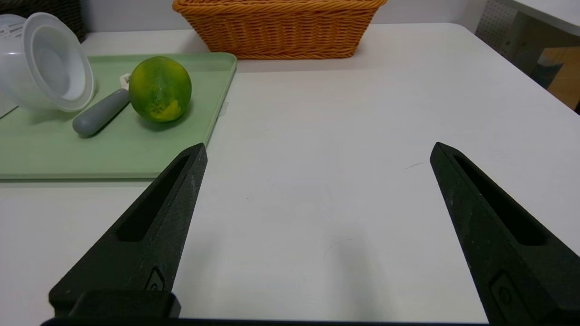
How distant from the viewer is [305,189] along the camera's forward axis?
25.2 centimetres

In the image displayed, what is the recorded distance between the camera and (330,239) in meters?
0.213

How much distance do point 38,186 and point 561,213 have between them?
43.7 cm

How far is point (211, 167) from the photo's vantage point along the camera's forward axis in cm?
27.5

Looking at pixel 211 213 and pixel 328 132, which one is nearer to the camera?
pixel 211 213

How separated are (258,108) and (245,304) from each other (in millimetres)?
227

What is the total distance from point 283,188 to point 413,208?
10.6 cm

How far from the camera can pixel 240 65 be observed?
440 millimetres

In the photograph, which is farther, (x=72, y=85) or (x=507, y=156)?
(x=72, y=85)

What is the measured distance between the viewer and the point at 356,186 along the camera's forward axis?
252mm

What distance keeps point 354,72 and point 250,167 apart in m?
0.229

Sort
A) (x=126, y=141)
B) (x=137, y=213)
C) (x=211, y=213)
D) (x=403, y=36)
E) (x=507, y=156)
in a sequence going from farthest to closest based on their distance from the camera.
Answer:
(x=403, y=36) → (x=126, y=141) → (x=507, y=156) → (x=211, y=213) → (x=137, y=213)

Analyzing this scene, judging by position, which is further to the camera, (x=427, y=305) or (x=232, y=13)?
(x=232, y=13)

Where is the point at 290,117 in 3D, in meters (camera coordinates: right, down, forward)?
(-0.002, -0.054, 0.334)

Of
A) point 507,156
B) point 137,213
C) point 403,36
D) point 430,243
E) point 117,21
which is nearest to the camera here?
point 137,213

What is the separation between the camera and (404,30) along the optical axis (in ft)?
1.769

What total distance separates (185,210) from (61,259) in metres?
0.177

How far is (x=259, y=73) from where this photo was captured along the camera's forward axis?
419mm

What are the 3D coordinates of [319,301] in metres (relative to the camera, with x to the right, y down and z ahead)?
(0.017, 0.084, 0.181)

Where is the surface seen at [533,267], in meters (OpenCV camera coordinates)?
(0.054, 0.023, 0.066)

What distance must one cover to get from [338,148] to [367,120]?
0.202 ft

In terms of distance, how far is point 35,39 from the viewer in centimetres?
30.2

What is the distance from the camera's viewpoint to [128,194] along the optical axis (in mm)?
253
